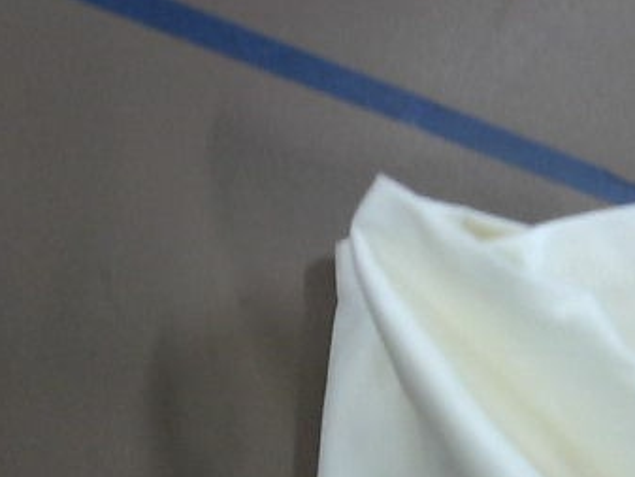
Is the camera more than 4 inches away from the surface at [161, 472]? Answer in JSON. -> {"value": true}
So how far away from us is the surface at [257, 181] in this picture (inches)? Answer in JSON. -> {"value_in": 8.7}
I'm checking: the surface at [146, 197] further than 4 inches from the camera? Answer in JSON. -> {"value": true}
Work out how far the surface at [345, 408] is from the camera's viewpoint. [inches] Answer in JSON. -> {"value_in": 7.9}
What's the z-distance of the surface at [170, 227] from the camera (inches)? Answer in JSON. -> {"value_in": 8.3}
How far away does the surface at [12, 191] sit from the point where this was shot (inches)? Answer in JSON. -> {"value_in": 7.9}
